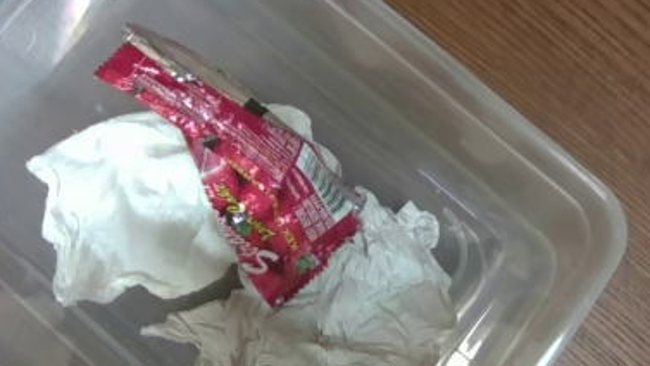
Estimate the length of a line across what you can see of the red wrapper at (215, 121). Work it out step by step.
Real span ≈ 12.5 cm
Endpoints: (149, 33), (323, 265)
Apparent span = sqrt((323 - 149)^2 + (265 - 33)^2) = 290 px
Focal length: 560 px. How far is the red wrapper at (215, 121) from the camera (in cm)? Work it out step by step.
Depth = focal length * real span / apparent span = 560 * 12.5 / 290 = 24.1 cm
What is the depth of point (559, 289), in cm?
27.5
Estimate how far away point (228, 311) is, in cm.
26.4
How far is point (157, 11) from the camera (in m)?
0.299
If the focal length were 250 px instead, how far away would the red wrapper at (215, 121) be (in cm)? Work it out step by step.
Depth = focal length * real span / apparent span = 250 * 12.5 / 290 = 10.8 cm
